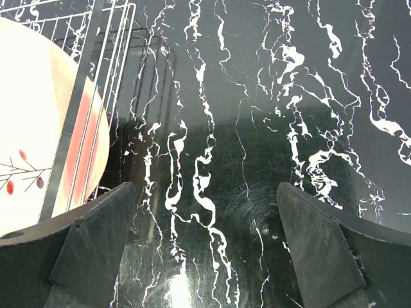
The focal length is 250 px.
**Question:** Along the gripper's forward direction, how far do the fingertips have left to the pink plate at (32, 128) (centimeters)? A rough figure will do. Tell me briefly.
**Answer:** The axial distance from the jaws to the pink plate at (32, 128) is 11 cm.

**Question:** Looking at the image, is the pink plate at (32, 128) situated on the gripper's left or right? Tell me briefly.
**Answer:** To line up with the pink plate at (32, 128), the gripper must shift left.

